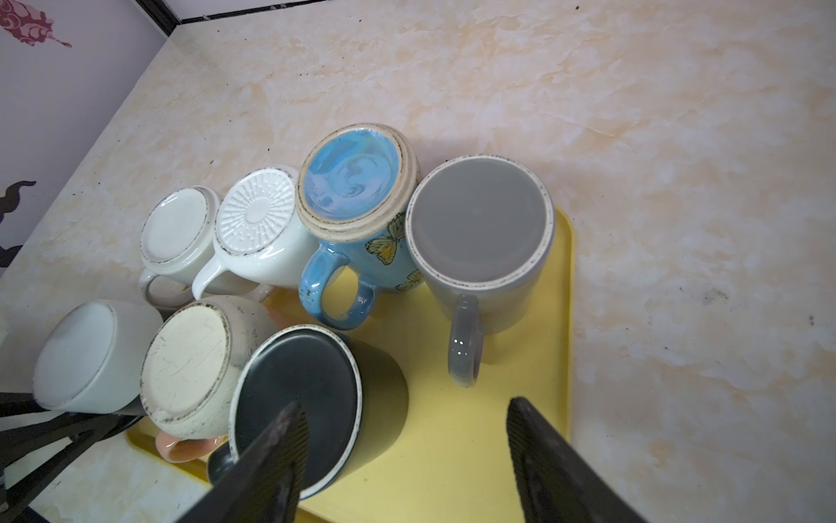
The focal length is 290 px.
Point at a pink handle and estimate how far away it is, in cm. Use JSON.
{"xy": [178, 451], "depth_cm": 21.5}
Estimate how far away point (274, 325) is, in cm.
21.0
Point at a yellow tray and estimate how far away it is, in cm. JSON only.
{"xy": [442, 476], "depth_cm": 20.7}
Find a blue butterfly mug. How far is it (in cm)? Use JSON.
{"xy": [358, 175], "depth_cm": 18.3}
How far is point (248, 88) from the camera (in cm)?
45.9
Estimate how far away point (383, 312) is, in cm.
26.4
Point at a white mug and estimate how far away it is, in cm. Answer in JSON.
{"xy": [265, 246], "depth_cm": 21.4}
